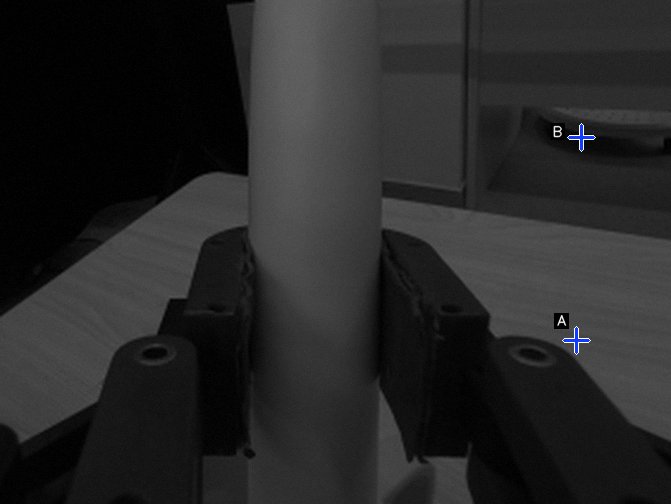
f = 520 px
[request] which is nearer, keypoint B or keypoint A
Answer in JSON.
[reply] {"value": "keypoint A"}
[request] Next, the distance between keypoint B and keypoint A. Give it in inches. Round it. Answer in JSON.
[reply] {"value_in": 68}
